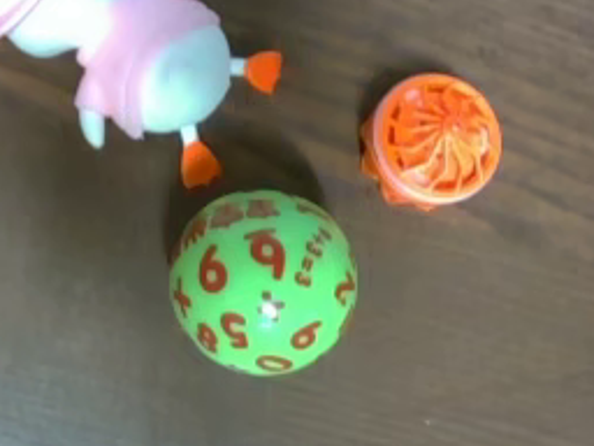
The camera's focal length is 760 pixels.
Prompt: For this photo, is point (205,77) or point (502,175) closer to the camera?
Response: point (205,77)

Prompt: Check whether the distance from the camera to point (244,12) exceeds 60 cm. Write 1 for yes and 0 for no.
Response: 0

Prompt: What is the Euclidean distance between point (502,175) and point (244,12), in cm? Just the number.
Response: 13.1

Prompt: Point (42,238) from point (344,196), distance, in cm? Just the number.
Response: 12.7

